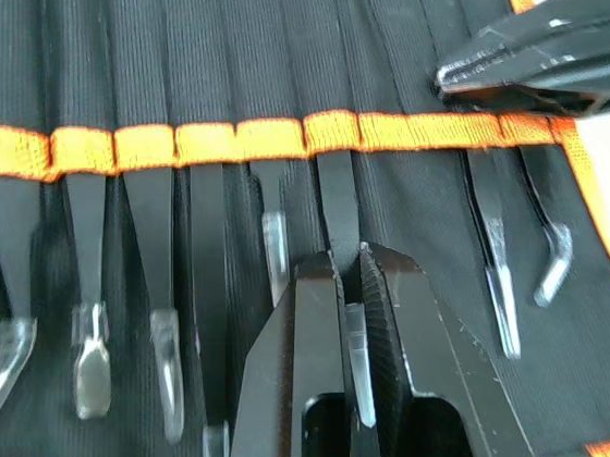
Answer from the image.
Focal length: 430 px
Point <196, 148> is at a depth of 103 mm.
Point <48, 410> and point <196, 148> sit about 64 mm from each other.
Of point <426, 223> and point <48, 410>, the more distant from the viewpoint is point <426, 223>.
